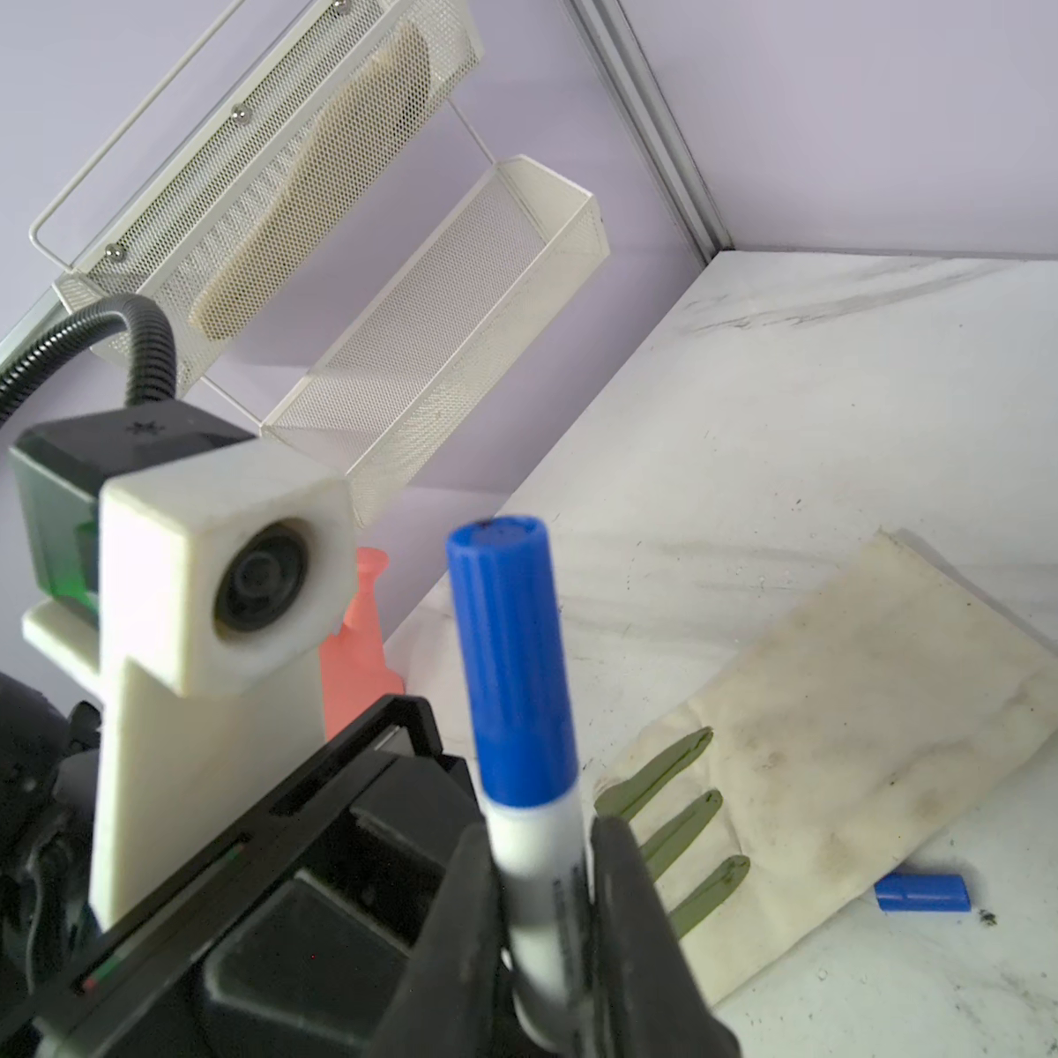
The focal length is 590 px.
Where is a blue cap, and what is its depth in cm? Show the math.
Pixel: (495, 553)
Endpoints: (494, 519), (531, 807)
Apparent size = √((531 - 494)² + (807 - 519)²) = 290 px
True size ≈ 3.4 cm
Distance from the camera = focal length · true size / apparent size = 590 · 3.4 / 290 = 6.9 cm
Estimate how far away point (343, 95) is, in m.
0.379
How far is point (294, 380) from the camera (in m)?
0.557
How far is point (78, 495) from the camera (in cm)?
9.0
